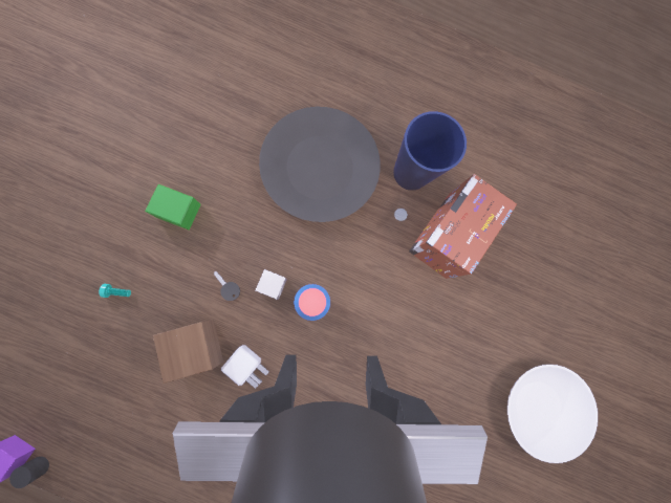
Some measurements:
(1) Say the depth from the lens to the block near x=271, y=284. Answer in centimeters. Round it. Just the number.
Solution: 49
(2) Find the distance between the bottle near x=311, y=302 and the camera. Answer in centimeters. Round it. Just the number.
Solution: 39
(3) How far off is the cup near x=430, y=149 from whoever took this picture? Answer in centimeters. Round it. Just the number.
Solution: 53
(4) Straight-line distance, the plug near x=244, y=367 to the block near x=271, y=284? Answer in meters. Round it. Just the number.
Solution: 0.11
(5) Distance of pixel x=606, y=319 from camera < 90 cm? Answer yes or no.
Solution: yes
